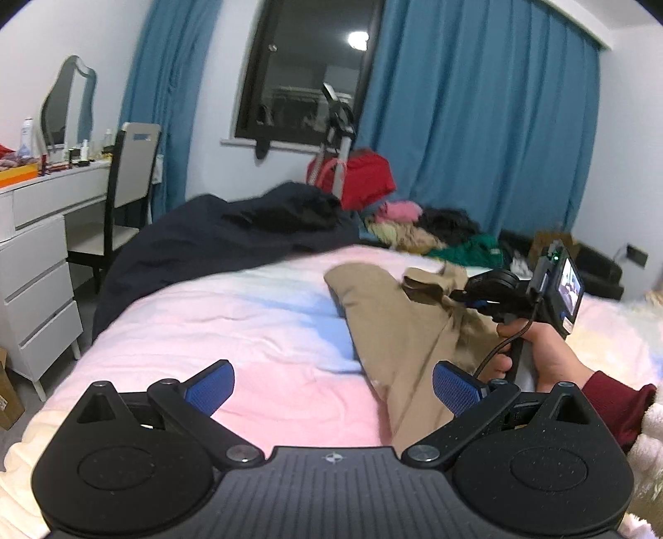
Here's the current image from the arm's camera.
1. I want to know how far the surface at (443, 300) is from the pink bedspread located at (232, 324). (Unit: cm)
Around 31.4 cm.
2. Figure out whether the surface at (583, 179) or the pink bedspread located at (232, 324) is nearer the camera.
The pink bedspread located at (232, 324).
3. Tell me the distance from the viewpoint to the surface at (260, 249). (Unit: cm)
Around 53.5 cm.
4. The surface at (409, 301) is how far from the camera? (Unit: cm)
Around 46.3 cm.
